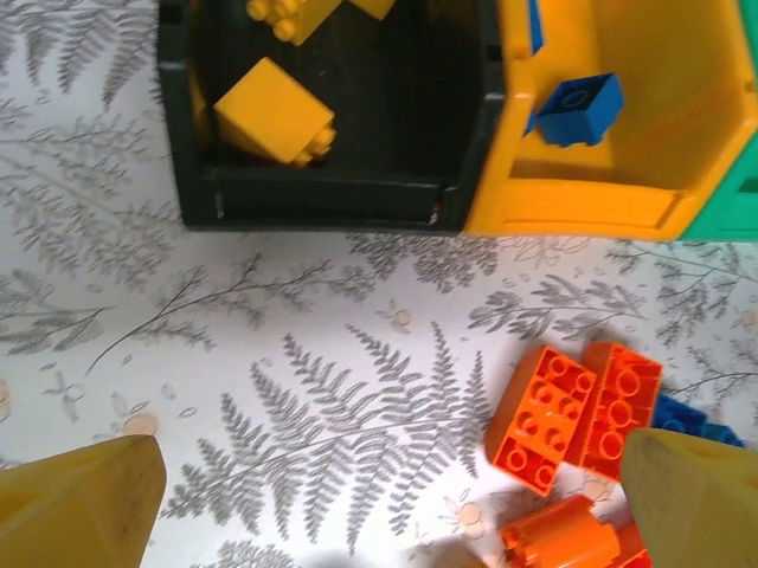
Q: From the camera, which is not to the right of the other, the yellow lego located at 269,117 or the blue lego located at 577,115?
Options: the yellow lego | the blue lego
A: the yellow lego
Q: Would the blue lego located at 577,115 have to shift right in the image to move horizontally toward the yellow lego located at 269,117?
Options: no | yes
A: no
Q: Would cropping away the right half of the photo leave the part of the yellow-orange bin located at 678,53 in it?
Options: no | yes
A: no
